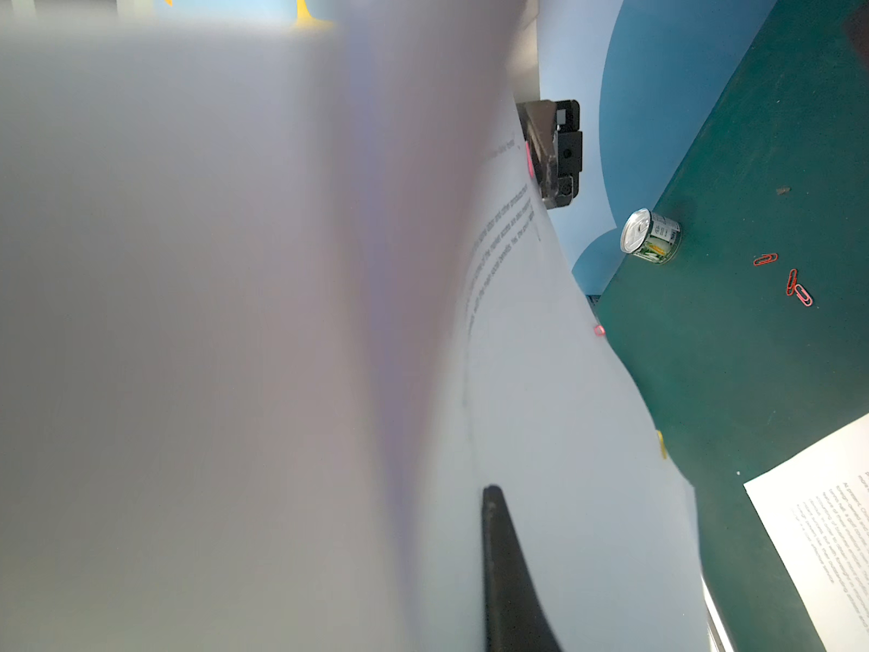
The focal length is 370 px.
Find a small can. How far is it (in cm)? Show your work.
Pixel: (649, 236)
Edge pixels: (624, 226), (677, 248)
Size in pixels = √((677 - 624)² + (248 - 226)²) = 57 px
Real size ≈ 9.2 cm
Depth = focal length · real size / size in pixels = 370 · 9.2 / 57 = 59.7 cm
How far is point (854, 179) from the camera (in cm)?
37.3
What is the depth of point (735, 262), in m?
0.488
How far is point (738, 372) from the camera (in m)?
0.436
